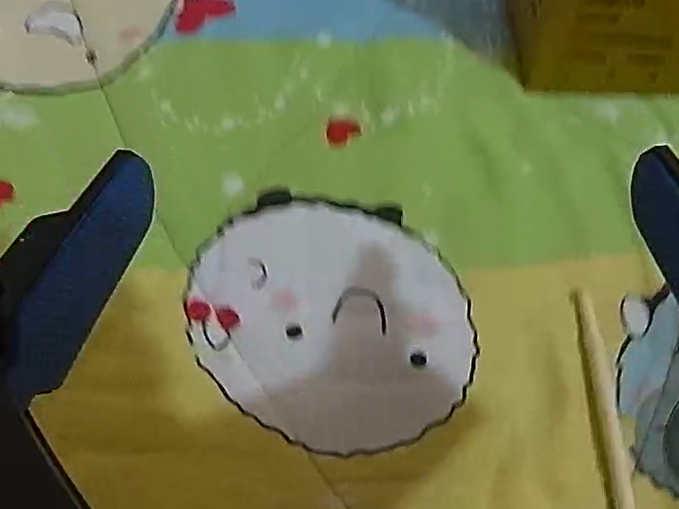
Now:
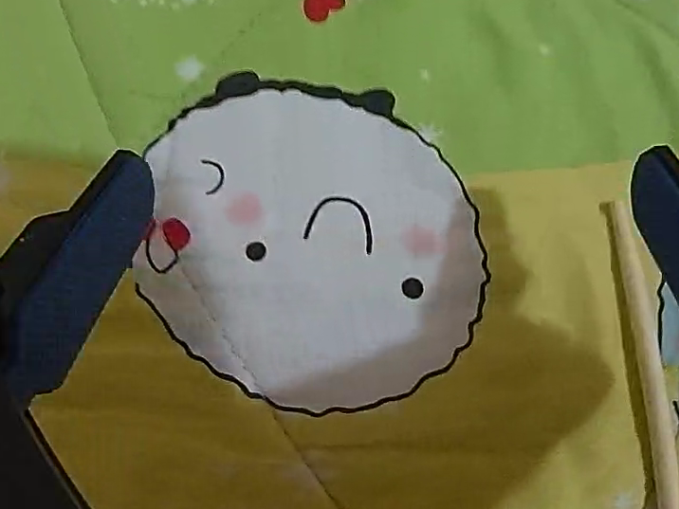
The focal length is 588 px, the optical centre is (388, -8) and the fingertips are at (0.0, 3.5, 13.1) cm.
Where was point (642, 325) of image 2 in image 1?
[602, 388]
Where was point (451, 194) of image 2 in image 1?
[449, 288]
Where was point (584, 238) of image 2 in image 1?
[556, 321]
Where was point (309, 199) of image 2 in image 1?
[335, 290]
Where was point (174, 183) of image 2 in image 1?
[224, 278]
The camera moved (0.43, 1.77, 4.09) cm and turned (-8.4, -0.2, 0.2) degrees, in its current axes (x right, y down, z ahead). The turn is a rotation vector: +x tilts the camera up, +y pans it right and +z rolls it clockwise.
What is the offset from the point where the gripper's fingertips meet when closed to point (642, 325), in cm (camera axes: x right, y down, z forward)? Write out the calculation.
Match in image 1: (602, 388)
Lens distortion: too large to triangulate
Depth by eye ≈ 12.3 cm
Right of the camera ≈ 6.5 cm
Down from the camera ≈ 8.6 cm
From the fingertips = (right, down, depth) - fingertips = (6.5, 8.6, 12.3) - (0.0, 3.5, 13.1) = (6.5, 5.1, -0.8) cm
Would the fingertips close on that exact spot? no
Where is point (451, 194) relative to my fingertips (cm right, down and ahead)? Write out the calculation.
Match in image 1: (449, 288)
Lens distortion: too large to triangulate
Depth by eye ≈ 15.1 cm
Right of the camera ≈ 1.7 cm
Down from the camera ≈ 5.4 cm
From the fingertips = (right, down, depth) - fingertips = (1.7, 5.4, 15.1) - (0.0, 3.5, 13.1) = (1.7, 1.9, 2.0) cm
Would the fingertips close on that exact spot? no
